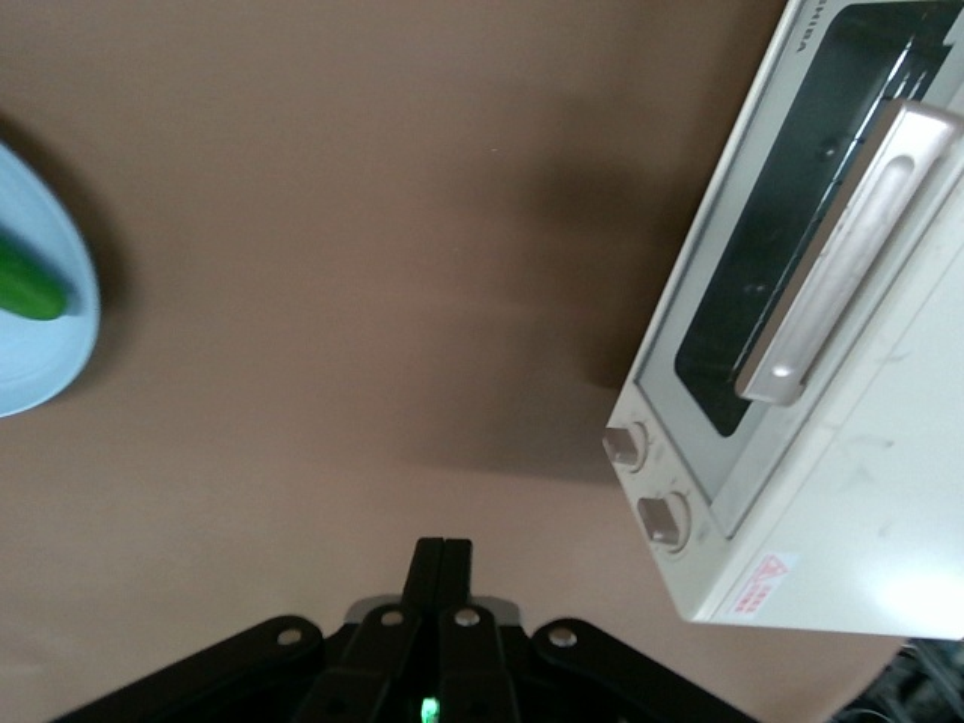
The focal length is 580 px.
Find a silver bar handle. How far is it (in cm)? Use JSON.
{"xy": [912, 136], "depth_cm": 21.5}
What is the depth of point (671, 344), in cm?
40.6
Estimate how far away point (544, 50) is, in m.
0.35
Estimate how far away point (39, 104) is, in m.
0.33
